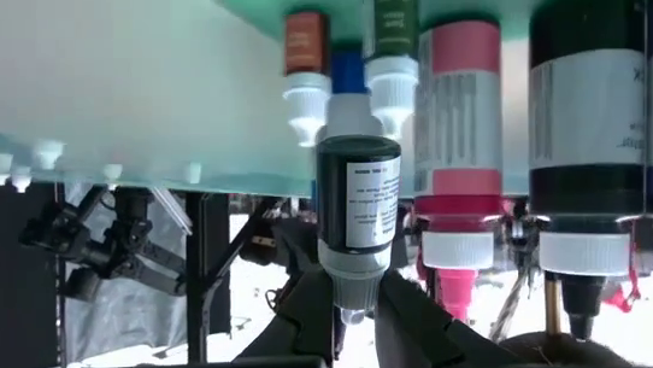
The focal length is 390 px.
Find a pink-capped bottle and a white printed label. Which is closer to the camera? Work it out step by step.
Pink-capped bottle: at (458, 128), depth ≈ 14.5 cm
White printed label: at (371, 176), depth ≈ 7.9 cm
Comparison: 7.9 < 14.5
Closer to the camera: white printed label
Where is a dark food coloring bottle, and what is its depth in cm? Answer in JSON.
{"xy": [586, 34], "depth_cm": 12.7}
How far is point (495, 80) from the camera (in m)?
0.15
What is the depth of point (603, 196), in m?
0.13
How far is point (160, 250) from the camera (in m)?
0.96
